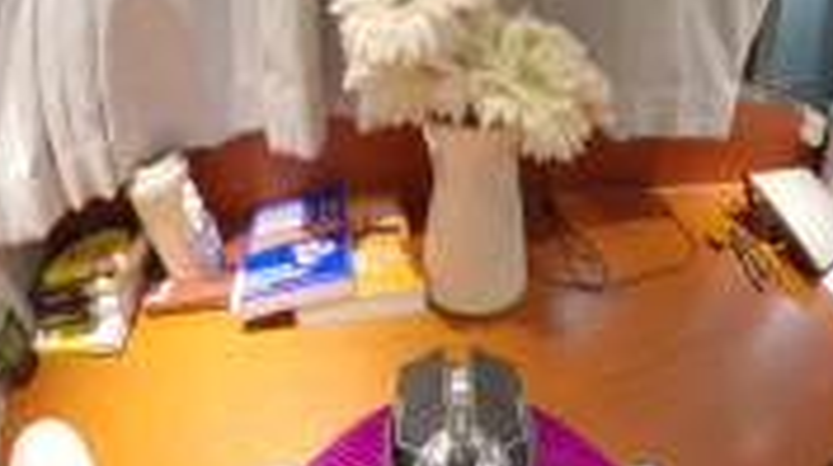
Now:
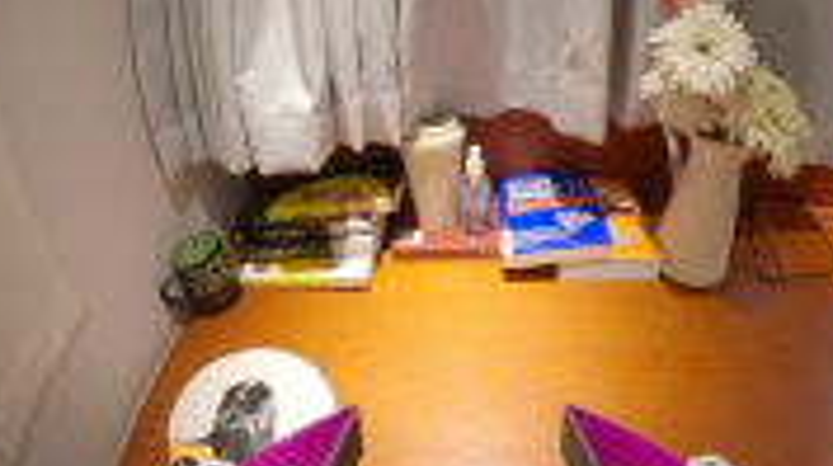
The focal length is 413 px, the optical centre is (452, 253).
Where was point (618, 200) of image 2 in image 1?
[382, 218]
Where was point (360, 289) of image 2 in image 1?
[114, 354]
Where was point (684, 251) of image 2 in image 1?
[452, 272]
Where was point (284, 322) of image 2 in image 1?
[64, 392]
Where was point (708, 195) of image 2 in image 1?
[467, 198]
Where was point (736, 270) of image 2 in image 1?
[541, 284]
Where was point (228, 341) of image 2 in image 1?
[29, 412]
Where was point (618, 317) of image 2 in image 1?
[368, 366]
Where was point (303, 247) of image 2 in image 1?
[70, 312]
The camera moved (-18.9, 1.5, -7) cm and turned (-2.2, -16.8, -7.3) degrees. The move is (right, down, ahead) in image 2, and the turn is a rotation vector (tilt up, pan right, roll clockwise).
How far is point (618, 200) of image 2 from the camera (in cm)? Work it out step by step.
In image 1: (382, 218)
Lens distortion: too large to triangulate
Depth ≈ 62.6 cm
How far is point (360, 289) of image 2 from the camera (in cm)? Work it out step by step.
In image 1: (114, 354)
Lens distortion: too large to triangulate
Depth ≈ 56.9 cm
